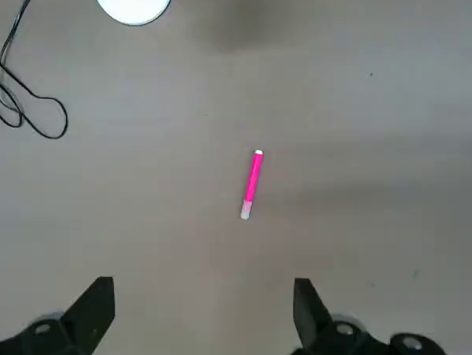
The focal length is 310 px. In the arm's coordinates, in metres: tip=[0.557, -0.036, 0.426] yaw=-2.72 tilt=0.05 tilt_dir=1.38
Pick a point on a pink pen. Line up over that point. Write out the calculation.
Pink pen: pixel (257, 153)
Going straight down, the gripper lands at: (227, 173)
Error right in the picture: about 0.056 m
Error up in the picture: about 0.037 m
Picture right, in the arm's axes = (cos(yaw), sin(yaw)) = (cos(-2.72), sin(-2.72)) = (-0.912, -0.409)
Picture up, in the arm's axes = (-sin(yaw), cos(yaw)) = (0.409, -0.912)
Move = error right * picture right + error up * picture up = 0.056 * (-0.912, -0.409) + 0.037 * (0.409, -0.912) = (-0.036, -0.057) m
New position = tip + move = (0.557, -0.036) + (-0.036, -0.057) = (0.521, -0.093) m
Length of the move = sqrt((-0.036)^2 + (-0.057)^2) = 0.067 m
Already lined up (within 0.02 m)? 0.067 >= 0.02, so no
